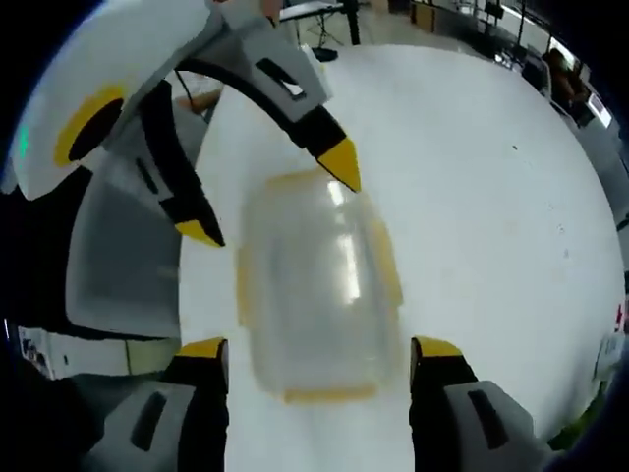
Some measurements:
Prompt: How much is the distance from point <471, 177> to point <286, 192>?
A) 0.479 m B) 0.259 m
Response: B

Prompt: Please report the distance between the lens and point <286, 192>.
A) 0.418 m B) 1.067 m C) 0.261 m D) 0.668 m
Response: C

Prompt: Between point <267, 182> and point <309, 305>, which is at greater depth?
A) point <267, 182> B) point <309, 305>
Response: A

